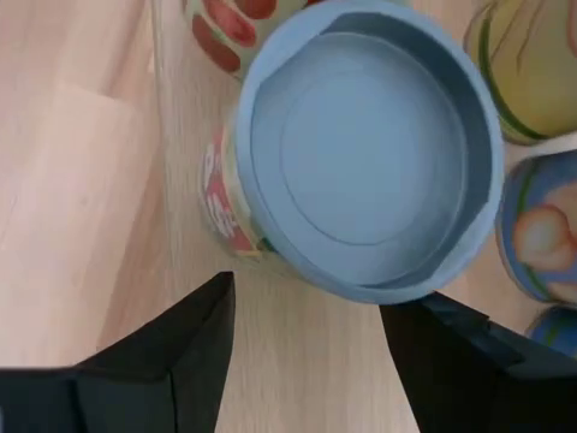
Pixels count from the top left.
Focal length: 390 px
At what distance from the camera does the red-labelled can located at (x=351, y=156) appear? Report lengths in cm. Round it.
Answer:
Somewhere near 8 cm.
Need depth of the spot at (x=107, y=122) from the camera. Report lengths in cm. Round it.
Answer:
Roughly 25 cm from the viewpoint.
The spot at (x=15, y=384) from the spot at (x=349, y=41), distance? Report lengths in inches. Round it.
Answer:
Looks like 3 in.
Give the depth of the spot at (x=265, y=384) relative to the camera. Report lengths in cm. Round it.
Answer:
Estimated at 13 cm.
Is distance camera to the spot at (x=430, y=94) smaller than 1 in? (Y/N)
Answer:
N
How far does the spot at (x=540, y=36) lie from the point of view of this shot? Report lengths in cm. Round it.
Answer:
Somewhere near 14 cm.
